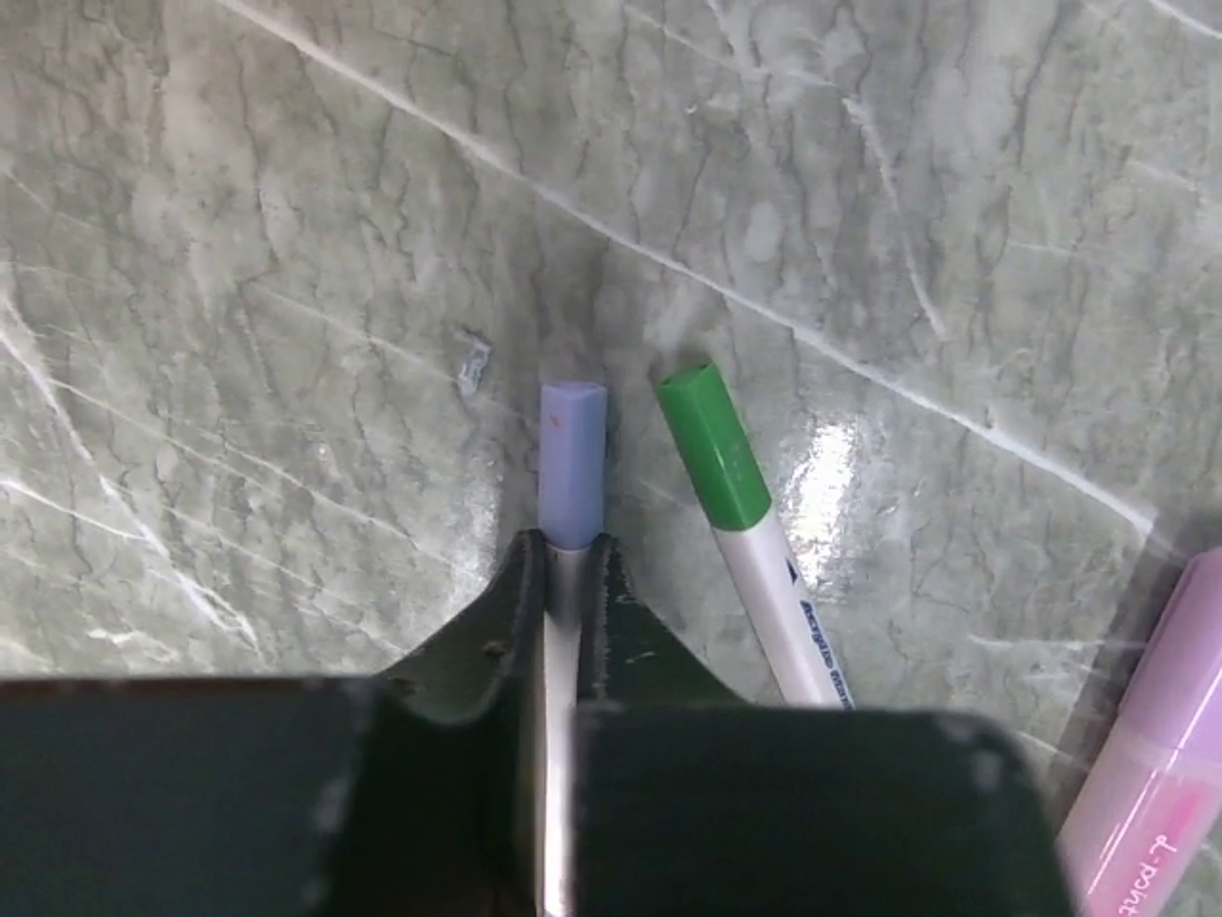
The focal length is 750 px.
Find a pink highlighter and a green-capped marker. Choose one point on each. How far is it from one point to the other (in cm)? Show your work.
Pink highlighter: pixel (1148, 807), depth: about 14.8 cm
Green-capped marker: pixel (711, 438), depth: about 13.7 cm
Offset across the image: about 11.5 cm
Depth offset = 14.8 - 13.7 = 1.1 cm
Total distance = sqrt(offset across the image^2 + depth offset^2) = sqrt(11.5^2 + 1.1^2) = 11.6 cm
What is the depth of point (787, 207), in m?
0.135
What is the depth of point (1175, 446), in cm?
14.4
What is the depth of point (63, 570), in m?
0.159
